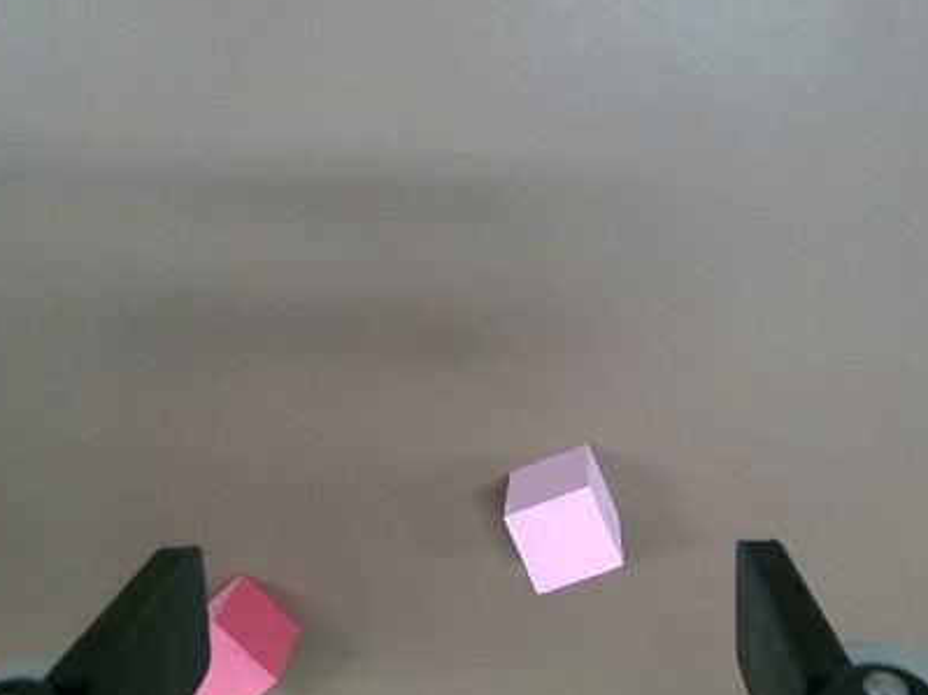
How far away from the fingertips is the pink block at (561, 514) in mm? Number only. -> 426
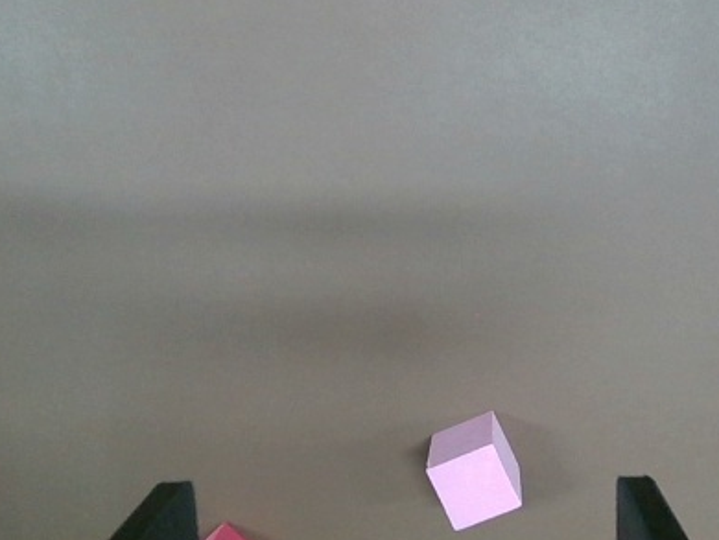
How far away from the fingertips is the pink cube at (474, 472) in mm? Number only. -> 432
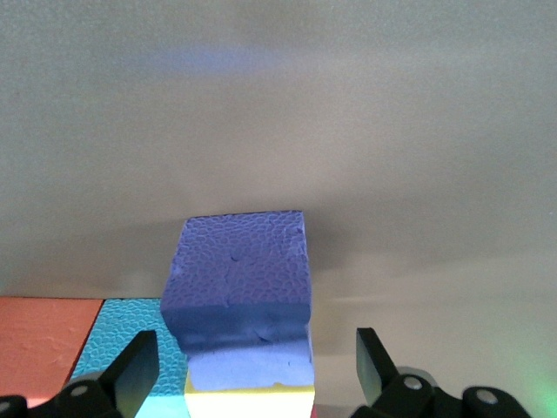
How far away from the fingertips is the orange block at (43, 331) in mm? Number only. -> 125
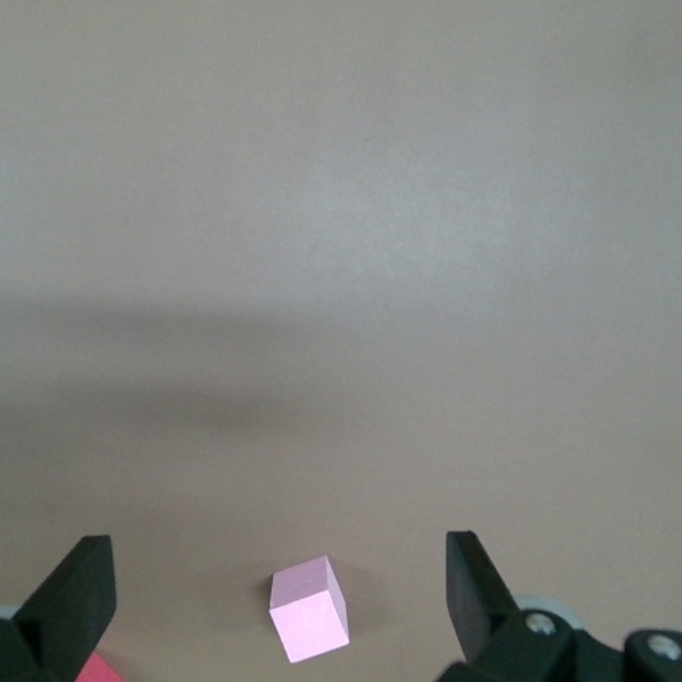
How far away from the fingertips is the pink block at (307, 602) in mm? Number only. -> 410
